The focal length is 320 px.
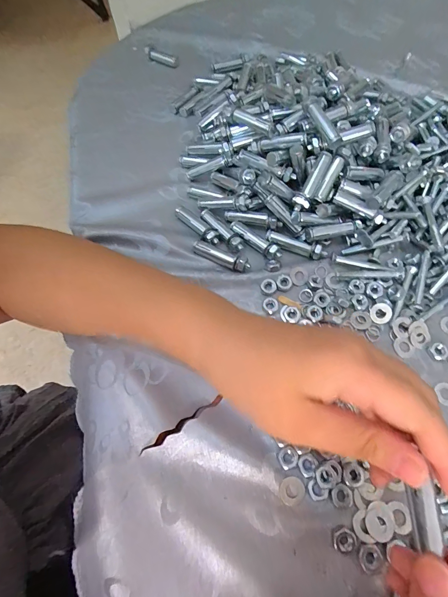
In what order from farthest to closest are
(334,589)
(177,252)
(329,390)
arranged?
1. (177,252)
2. (334,589)
3. (329,390)

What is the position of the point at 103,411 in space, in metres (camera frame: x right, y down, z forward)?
(-0.087, 0.082, 0.238)

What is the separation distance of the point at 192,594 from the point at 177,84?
490 mm

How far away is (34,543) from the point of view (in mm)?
319

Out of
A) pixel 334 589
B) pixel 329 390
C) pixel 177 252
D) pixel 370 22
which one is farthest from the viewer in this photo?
pixel 370 22

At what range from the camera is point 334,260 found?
0.272 metres

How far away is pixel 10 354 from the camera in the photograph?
1100 mm

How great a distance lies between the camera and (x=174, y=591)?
19.3cm

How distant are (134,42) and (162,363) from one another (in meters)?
0.469

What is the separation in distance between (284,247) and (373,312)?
9.4cm

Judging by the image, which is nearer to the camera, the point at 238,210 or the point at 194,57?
the point at 238,210

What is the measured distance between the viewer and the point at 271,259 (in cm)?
27.9

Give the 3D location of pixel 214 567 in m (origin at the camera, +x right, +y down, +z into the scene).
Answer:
(-0.005, 0.159, 0.196)

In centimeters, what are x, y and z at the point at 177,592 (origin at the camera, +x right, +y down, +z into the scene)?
(-2.7, 16.9, 19.3)

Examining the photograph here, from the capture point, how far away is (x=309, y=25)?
433 mm

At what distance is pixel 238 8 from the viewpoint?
487 millimetres

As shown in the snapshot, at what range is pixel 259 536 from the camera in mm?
202

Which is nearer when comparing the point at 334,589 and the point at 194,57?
the point at 334,589

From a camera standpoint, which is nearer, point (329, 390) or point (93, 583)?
point (329, 390)

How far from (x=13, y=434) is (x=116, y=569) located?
0.253m

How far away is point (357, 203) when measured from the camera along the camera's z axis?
27.6 centimetres

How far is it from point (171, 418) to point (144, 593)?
94mm

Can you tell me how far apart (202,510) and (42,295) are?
17.7cm
